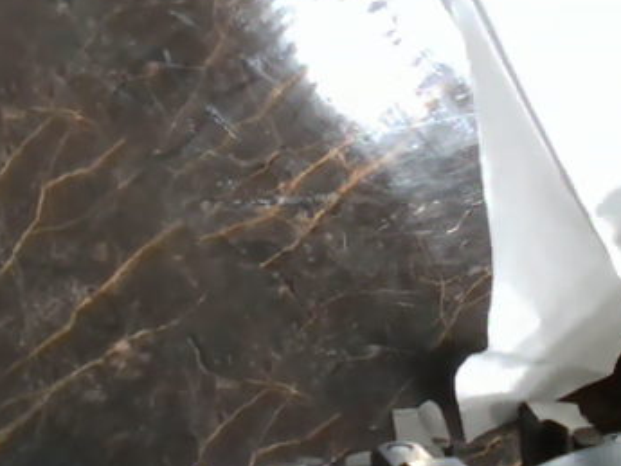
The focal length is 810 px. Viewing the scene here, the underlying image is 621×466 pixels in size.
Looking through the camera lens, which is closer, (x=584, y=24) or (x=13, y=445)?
(x=584, y=24)

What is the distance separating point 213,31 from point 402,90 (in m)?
0.080

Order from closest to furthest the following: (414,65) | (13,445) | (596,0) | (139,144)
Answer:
(596,0), (414,65), (139,144), (13,445)

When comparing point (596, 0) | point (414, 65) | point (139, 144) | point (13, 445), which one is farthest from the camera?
point (13, 445)

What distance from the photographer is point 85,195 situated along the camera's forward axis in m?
0.353

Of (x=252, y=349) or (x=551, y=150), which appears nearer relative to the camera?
(x=551, y=150)

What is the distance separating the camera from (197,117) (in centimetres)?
33.6

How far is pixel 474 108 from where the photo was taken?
1.011ft

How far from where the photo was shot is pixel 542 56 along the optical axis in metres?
0.297

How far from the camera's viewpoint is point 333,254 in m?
0.331

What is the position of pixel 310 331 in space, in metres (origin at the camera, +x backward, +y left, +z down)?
(-0.339, 0.000, 0.041)

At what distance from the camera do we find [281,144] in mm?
329

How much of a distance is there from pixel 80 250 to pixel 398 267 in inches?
5.48

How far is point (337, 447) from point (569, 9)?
19.7 cm

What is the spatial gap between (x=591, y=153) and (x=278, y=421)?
0.169m

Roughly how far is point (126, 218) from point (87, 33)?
78mm

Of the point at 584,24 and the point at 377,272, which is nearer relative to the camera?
the point at 584,24

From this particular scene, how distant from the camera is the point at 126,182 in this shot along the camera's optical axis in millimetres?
348

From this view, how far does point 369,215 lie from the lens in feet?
1.066

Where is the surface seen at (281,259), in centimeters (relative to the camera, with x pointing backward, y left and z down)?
(-33.7, 1.2, 1.1)

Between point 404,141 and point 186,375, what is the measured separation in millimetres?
139

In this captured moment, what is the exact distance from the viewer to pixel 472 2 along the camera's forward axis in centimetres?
30.0

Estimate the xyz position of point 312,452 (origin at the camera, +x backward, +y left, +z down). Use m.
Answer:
(-0.348, -0.001, 0.094)
